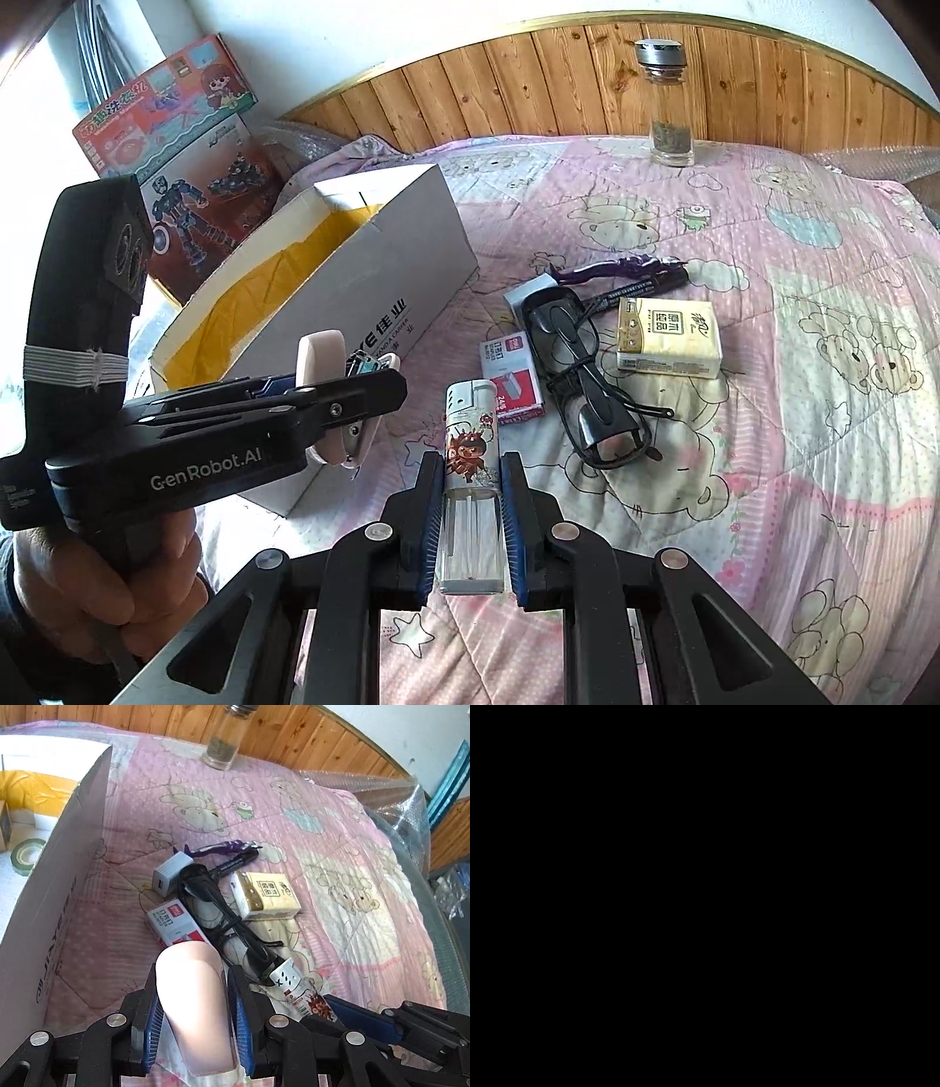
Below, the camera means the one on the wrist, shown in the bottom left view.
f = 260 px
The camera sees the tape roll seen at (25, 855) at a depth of 0.205 m.
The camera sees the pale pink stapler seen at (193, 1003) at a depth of 0.082 m.
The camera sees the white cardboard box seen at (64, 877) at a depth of 0.149 m.
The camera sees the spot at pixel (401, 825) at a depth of 0.843 m.
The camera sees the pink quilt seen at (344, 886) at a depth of 0.432 m.
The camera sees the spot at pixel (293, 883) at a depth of 0.367 m.
